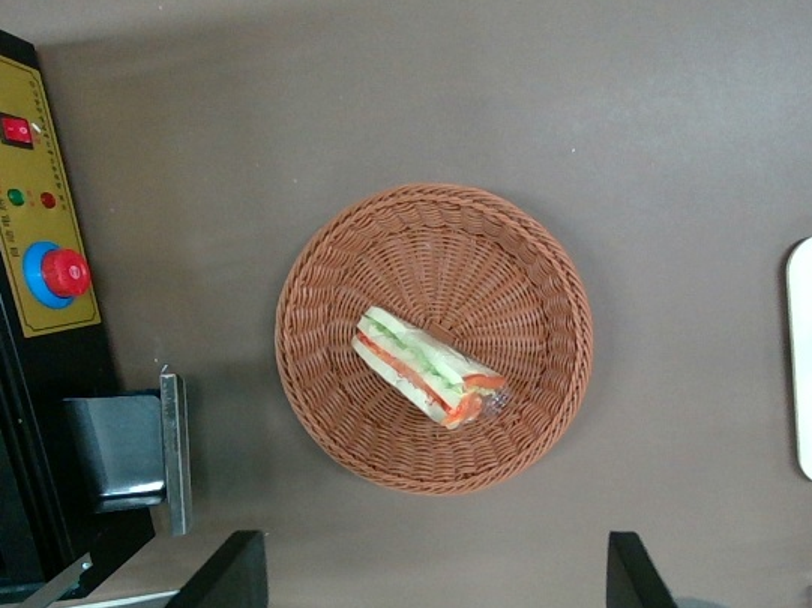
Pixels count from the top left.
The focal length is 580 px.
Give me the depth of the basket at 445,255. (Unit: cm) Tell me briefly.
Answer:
Looking through the camera, the basket at 445,255 is about 55.8 centimetres away.
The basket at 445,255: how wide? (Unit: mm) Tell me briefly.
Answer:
In reality, the basket at 445,255 is 291 millimetres wide.
